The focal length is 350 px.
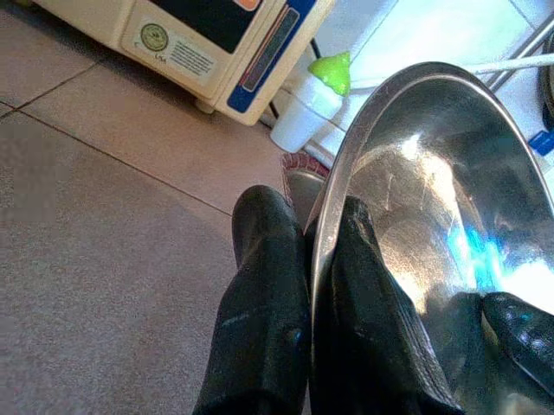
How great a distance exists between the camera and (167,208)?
0.196 meters

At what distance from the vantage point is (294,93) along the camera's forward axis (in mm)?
364

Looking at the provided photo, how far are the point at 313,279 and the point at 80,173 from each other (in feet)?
0.511

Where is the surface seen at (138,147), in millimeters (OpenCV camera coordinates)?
(-89, -40, 224)

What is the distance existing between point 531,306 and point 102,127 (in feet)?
0.824

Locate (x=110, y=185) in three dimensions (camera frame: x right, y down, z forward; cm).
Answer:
(-8.7, -1.2, 18.1)

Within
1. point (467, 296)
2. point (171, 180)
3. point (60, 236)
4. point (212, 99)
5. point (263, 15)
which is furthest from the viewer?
point (212, 99)

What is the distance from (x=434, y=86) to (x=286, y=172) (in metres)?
0.231

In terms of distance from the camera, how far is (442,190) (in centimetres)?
17.4

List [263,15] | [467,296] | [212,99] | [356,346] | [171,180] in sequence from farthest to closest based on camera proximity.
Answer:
[212,99] > [263,15] > [171,180] > [467,296] > [356,346]

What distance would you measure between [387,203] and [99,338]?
121mm

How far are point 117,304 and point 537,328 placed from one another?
0.578ft

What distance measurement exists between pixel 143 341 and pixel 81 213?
66mm

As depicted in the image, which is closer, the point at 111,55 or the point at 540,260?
the point at 540,260

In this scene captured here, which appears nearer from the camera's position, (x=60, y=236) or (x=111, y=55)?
(x=60, y=236)

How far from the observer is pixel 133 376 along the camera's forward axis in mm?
121

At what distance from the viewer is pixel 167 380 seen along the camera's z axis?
0.127m

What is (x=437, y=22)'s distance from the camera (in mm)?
430

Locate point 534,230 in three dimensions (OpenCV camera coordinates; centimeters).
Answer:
(13.4, 1.1, 18.1)

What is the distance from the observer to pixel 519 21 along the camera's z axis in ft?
1.443

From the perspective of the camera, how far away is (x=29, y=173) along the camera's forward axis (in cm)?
15.7

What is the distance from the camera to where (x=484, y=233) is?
189 millimetres

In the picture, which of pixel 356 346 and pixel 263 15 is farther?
pixel 263 15
